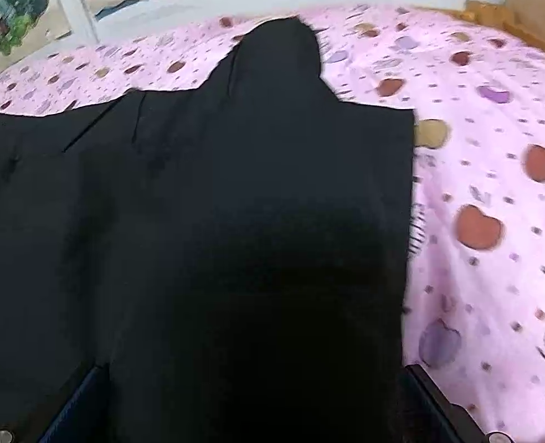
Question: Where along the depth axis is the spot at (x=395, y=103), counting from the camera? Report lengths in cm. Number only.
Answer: 16.0

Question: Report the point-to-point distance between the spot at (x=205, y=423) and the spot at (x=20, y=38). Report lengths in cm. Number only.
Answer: 83.6

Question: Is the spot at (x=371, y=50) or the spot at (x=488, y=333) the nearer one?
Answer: spot at (x=488, y=333)

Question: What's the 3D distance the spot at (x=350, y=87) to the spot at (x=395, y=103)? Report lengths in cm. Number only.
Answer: 4.1

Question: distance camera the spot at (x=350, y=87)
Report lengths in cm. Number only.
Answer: 19.2

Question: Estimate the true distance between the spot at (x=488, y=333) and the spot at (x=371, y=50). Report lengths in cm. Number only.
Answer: 21.1

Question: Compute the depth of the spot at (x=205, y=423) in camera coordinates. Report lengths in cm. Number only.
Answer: 7.1

